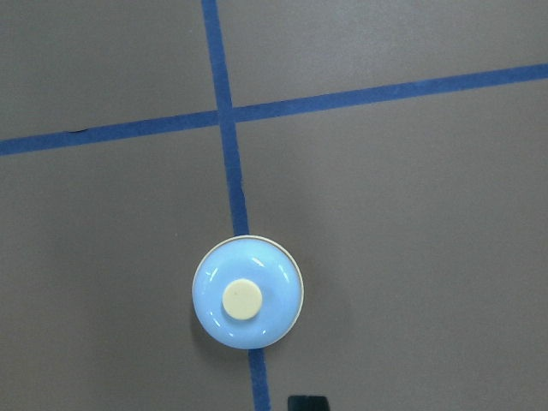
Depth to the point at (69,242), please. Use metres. approximately 0.243 m
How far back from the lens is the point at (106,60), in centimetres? approximately 25.1 cm
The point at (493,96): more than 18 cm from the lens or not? yes
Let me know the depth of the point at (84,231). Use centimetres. approximately 24.3 cm
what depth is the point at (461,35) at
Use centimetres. approximately 25.1 cm
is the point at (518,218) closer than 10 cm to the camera no
